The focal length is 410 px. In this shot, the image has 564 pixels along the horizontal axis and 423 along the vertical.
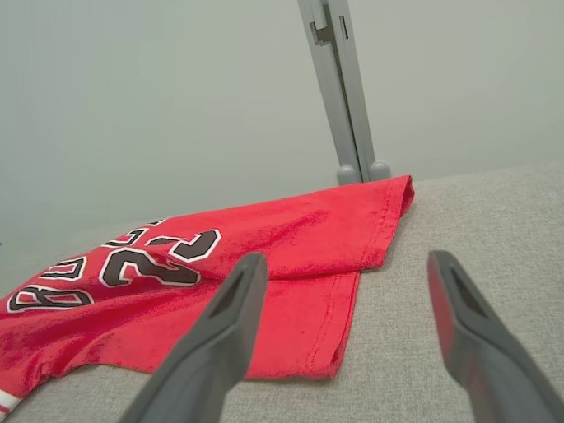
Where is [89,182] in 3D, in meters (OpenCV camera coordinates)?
(-0.436, -0.065, 0.981)

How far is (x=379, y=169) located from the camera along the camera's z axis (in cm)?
78.1

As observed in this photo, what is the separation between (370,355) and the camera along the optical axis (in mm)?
253

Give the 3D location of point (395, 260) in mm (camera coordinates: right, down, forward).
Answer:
(94, 40, 324)

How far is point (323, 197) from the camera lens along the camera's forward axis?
39.8 cm

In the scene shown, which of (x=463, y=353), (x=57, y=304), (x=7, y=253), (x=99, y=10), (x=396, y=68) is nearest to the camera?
(x=463, y=353)

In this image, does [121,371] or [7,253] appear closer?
[121,371]

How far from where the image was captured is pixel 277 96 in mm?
764

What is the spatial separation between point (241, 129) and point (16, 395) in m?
0.60

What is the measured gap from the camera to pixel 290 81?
29.25 inches

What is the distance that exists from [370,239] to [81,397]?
9.70 inches

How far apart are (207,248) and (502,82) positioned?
0.58m

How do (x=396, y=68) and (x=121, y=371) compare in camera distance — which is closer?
(x=121, y=371)

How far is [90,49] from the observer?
0.80 metres

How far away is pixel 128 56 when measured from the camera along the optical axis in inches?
31.10

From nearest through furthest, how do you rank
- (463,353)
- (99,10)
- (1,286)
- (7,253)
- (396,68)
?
(463,353) → (1,286) → (7,253) → (396,68) → (99,10)

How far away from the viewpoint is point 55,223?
1.08 meters

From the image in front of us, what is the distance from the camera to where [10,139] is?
962 mm

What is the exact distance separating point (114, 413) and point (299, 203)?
22.4 centimetres

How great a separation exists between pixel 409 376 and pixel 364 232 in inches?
5.32

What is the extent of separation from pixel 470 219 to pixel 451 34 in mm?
417

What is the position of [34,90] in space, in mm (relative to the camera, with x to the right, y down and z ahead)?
(-493, -243, 877)

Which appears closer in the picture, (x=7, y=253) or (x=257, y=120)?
(x=7, y=253)
